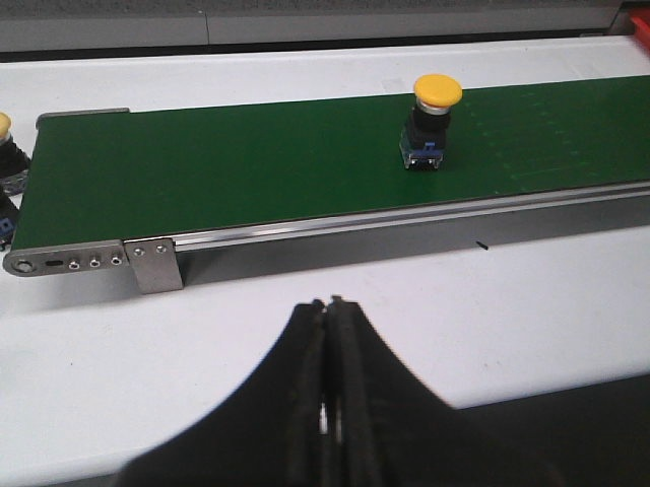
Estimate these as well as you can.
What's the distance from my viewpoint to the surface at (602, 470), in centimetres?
About 35.1 cm.
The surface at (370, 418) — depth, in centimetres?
About 7.1 cm.
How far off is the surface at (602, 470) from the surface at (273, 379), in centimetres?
About 36.8 cm.
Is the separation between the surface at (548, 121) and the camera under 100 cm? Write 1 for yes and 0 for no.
1
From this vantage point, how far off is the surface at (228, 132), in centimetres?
About 44.8 cm.
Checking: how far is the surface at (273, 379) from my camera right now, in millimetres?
About 83 mm.
